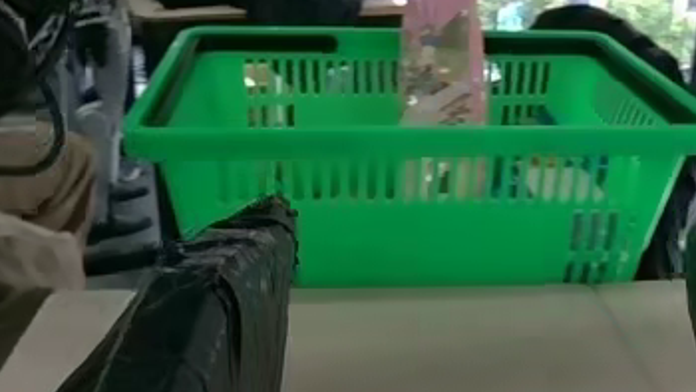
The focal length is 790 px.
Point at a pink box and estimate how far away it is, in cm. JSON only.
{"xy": [442, 42], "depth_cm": 62.2}
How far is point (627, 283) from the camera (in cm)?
56.5
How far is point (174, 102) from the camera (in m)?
0.58
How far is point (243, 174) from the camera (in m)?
0.52
